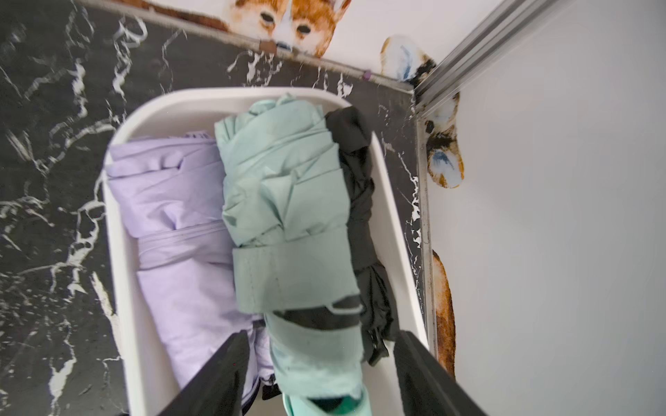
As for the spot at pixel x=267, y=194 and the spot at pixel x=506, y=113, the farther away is the spot at pixel x=506, y=113.
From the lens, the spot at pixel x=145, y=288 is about 115 mm away.
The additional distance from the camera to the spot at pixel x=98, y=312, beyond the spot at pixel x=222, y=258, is 93 mm.
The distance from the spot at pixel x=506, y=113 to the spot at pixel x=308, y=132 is 314 mm.
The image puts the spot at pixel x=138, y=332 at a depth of 112 mm.
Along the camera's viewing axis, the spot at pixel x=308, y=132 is 113 mm out.
